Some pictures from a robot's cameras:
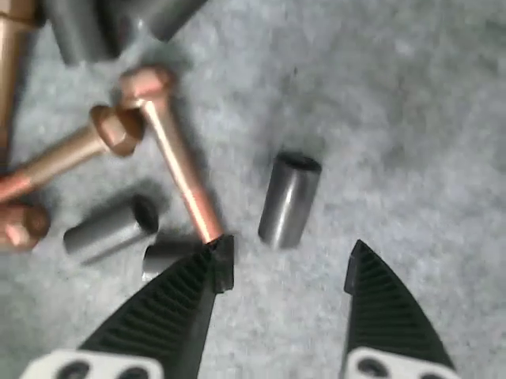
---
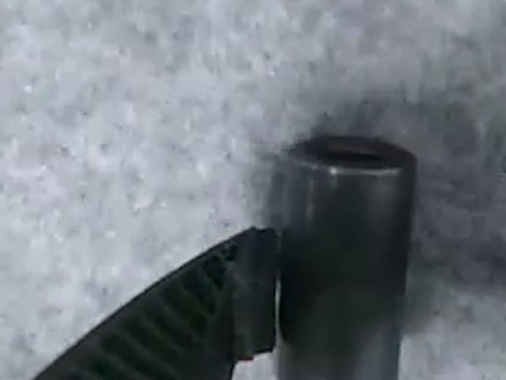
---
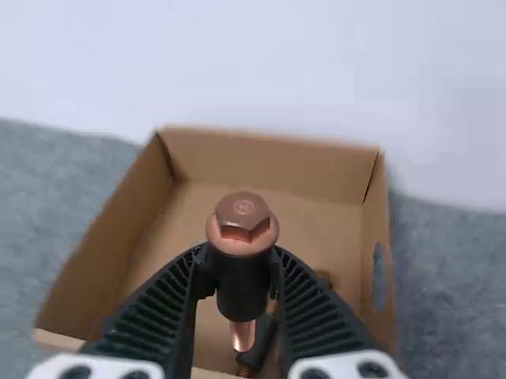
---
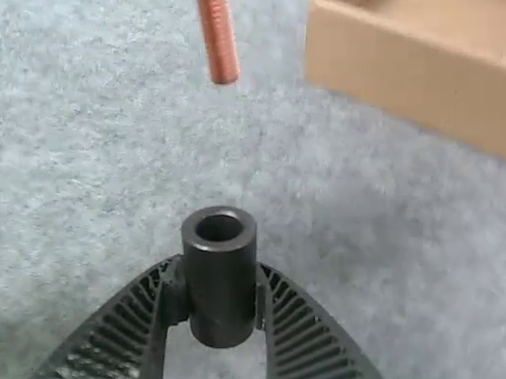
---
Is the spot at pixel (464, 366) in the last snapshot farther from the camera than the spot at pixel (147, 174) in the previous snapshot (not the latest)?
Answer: No
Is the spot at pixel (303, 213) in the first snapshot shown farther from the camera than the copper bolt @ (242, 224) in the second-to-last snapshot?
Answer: Yes
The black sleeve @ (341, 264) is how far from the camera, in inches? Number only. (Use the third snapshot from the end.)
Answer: 4.2
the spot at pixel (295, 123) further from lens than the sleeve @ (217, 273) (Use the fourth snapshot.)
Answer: Yes
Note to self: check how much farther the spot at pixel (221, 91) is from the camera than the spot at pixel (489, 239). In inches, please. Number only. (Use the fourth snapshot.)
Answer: 3.3
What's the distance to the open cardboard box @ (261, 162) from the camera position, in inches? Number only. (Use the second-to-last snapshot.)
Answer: 12.7
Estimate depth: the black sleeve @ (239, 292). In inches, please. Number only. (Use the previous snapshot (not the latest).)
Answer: 4.7
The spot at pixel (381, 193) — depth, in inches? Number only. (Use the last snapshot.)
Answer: 11.4
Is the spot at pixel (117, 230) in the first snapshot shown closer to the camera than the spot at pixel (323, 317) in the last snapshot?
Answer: No
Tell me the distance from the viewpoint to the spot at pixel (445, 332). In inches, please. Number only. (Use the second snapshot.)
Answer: 4.9
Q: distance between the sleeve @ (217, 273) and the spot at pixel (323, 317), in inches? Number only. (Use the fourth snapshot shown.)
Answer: 1.1
